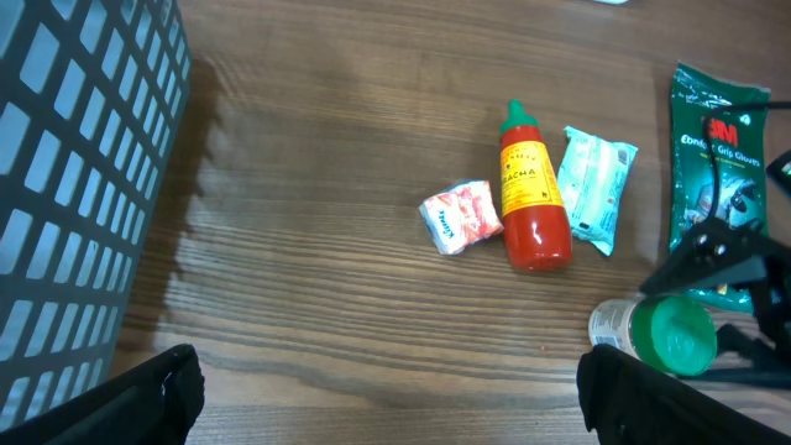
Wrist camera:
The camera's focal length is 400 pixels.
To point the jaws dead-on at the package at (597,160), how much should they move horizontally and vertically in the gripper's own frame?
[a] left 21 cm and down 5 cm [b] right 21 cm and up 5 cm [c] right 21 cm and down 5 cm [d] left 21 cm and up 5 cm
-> [c] right 21 cm and down 5 cm
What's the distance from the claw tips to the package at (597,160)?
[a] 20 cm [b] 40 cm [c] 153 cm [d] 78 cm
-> [b] 40 cm
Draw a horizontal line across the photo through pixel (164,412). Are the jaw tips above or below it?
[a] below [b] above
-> [b] above
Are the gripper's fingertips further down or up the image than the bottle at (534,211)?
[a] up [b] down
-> [b] down
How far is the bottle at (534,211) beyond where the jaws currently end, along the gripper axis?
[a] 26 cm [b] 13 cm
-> [a] 26 cm
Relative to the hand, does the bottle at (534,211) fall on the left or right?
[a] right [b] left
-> [a] right
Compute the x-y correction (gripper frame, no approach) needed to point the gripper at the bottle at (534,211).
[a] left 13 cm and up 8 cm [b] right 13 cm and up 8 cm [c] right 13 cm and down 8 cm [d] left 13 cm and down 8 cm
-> [c] right 13 cm and down 8 cm
